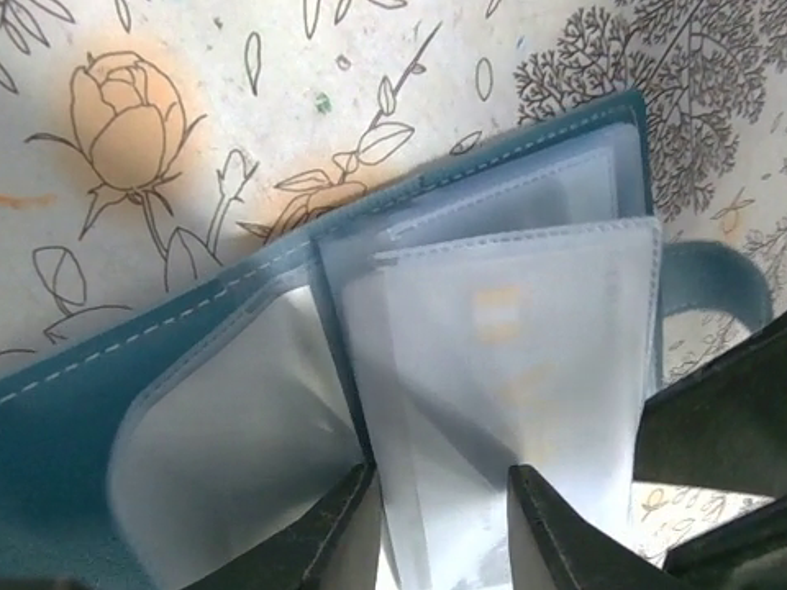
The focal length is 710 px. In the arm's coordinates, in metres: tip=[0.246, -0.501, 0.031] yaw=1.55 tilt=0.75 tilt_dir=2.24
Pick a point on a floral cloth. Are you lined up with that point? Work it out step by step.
Floral cloth: at (51, 140)
Where the gripper would land if lowered vertically: (427, 455)
Offset right in the image ≈ -0.059 m
Offset up in the image ≈ 0.069 m
Image right, in the arm's axes = (cos(yaw), sin(yaw)) = (cos(1.55), sin(1.55)) = (0.021, 1.000)
Image up, in the arm's axes = (-sin(yaw), cos(yaw)) = (-1.000, 0.021)
Move = offset right × image right + offset up × image up = -0.059 × (0.021, 1.000) + 0.069 × (-1.000, 0.021) = (-0.070, -0.058) m
New position = tip + move = (0.246, -0.501) + (-0.070, -0.058) = (0.176, -0.559) m
Distance to move = √((-0.070)² + (-0.058)²) = 0.091 m
Lined up (within 0.02 m)? 0.091 ≥ 0.02, so no
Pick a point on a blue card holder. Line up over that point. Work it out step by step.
Blue card holder: at (51, 479)
Where the gripper would land if lowered vertically: (427, 455)
Offset right in the image ≈ -0.070 m
Offset up in the image ≈ 0.016 m, ignoring height (the point only appears below the landing spot because of the viewpoint)
Image right, in the arm's axes = (cos(yaw), sin(yaw)) = (cos(1.55), sin(1.55)) = (0.021, 1.000)
Image up, in the arm's axes = (-sin(yaw), cos(yaw)) = (-1.000, 0.021)
Move = offset right × image right + offset up × image up = -0.070 × (0.021, 1.000) + 0.016 × (-1.000, 0.021) = (-0.017, -0.070) m
New position = tip + move = (0.246, -0.501) + (-0.017, -0.070) = (0.229, -0.571) m
Distance to move = √((-0.017)² + (-0.070)²) = 0.072 m
Lined up to begin with (within 0.02 m)? 0.072 ≥ 0.02, so no
